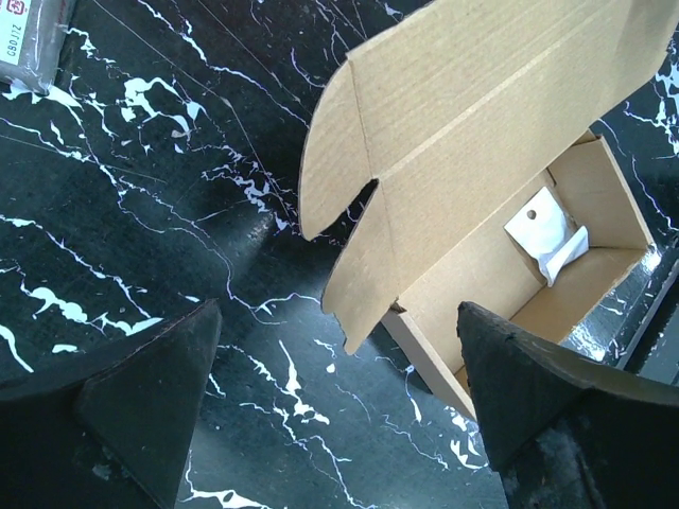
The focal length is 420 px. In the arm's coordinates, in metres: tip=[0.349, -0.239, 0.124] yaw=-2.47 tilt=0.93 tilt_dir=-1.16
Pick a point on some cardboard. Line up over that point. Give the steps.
Cardboard: pixel (460, 108)
Where the gripper would land: (328, 309)
Error right in the picture ≈ 0.047 m
Error up in the picture ≈ 0.078 m
Picture right, in the arm's axes = (cos(yaw), sin(yaw)) = (cos(-2.47), sin(-2.47)) = (-0.783, -0.622)
Picture up, in the arm's axes = (-sin(yaw), cos(yaw)) = (0.622, -0.783)
Move = error right × picture right + error up × picture up = 0.047 × (-0.783, -0.622) + 0.078 × (0.622, -0.783) = (0.012, -0.090) m
New position = tip + move = (0.349, -0.239) + (0.012, -0.090) = (0.361, -0.329) m
Length of the move = √(0.012² + (-0.090)²) = 0.091 m
Lined up before moving (within 0.02 m)? 0.091 ≥ 0.02, so no
